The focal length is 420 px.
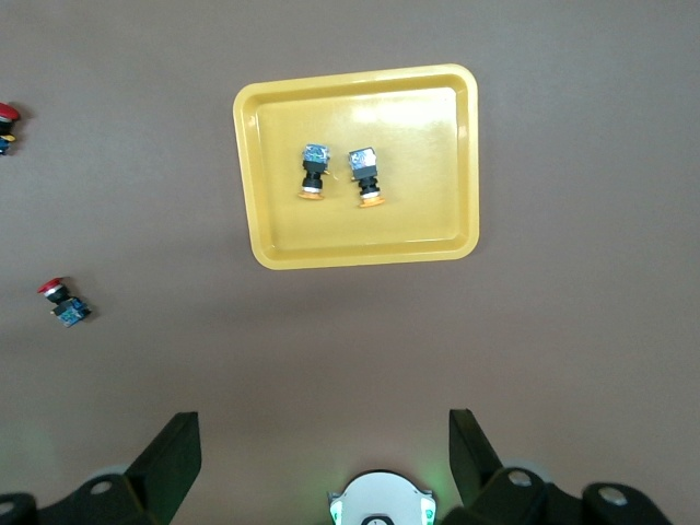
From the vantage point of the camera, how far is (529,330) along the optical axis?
655 mm

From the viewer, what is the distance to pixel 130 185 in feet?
2.151

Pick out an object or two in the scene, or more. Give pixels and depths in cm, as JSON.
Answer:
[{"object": "yellow tray", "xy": [427, 131], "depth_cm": 59.8}]

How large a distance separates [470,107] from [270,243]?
0.346m

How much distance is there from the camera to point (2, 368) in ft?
2.505

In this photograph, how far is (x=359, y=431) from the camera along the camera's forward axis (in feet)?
2.385

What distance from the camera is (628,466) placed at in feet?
2.288

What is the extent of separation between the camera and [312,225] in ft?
2.121

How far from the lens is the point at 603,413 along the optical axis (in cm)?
67.9

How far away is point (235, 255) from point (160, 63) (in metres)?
0.298

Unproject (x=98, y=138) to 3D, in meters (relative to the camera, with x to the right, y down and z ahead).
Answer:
(-0.388, -0.193, 0.642)

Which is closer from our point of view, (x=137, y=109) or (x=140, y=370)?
(x=137, y=109)

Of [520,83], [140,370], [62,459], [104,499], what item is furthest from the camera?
[62,459]

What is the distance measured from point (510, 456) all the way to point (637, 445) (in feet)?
0.665

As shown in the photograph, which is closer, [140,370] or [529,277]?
[529,277]

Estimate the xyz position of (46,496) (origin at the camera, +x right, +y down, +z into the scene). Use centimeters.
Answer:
(-60.4, 45.7, 82.9)

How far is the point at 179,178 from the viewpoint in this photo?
0.646 m

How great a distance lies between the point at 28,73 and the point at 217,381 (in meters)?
0.556
